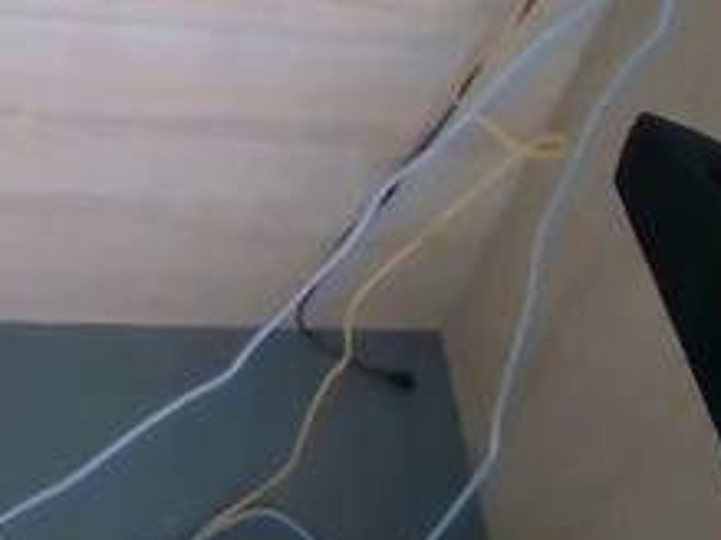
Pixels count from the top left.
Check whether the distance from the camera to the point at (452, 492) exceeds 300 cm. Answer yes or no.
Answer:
No
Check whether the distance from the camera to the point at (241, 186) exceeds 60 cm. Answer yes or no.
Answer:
Yes
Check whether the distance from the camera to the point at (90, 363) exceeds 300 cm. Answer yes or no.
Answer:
No
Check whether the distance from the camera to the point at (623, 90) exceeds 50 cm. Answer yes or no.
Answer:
Yes
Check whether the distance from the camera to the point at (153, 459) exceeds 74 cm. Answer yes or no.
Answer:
Yes
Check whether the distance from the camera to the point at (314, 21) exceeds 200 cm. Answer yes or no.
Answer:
No
